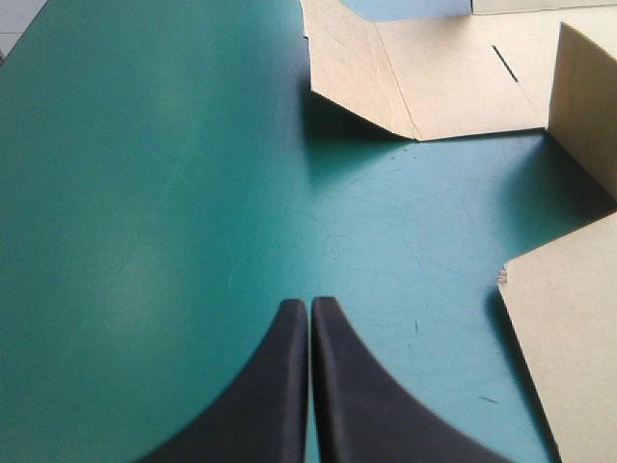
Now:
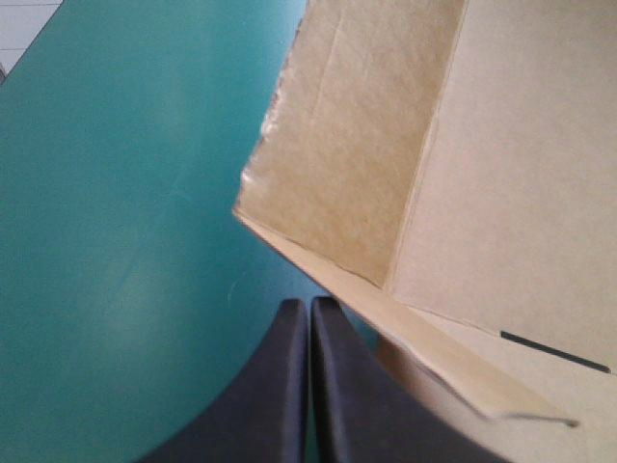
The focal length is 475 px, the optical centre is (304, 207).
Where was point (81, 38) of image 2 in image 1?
[79, 20]
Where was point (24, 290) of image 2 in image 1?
[23, 273]
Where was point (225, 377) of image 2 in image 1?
[225, 360]
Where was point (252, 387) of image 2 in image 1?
on the gripper
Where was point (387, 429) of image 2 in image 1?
on the gripper
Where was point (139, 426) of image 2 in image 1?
[139, 408]
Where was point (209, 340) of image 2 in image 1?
[209, 324]
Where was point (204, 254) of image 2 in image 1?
[204, 238]
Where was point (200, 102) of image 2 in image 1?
[199, 86]
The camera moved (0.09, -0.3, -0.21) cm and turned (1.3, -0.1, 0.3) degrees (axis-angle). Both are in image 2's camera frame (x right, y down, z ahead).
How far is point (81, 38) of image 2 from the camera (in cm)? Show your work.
Match in image 1: (79, 20)
Lens distortion: small
Without the rotation = (79, 20) rotated by (-1.3, 0.1, -0.3) degrees = (81, 34)
Parallax in y = 34 - 38 = -4 px, too small to triangulate
Depth by eye ≈ 48.7 cm
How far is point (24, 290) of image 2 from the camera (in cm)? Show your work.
Match in image 1: (23, 273)
Lens distortion: small
Without the rotation = (23, 273) rotated by (-1.3, 0.1, -0.3) degrees = (24, 285)
Parallax in y = 285 - 290 = -5 px, too small to triangulate
Depth by eye ≈ 29.1 cm
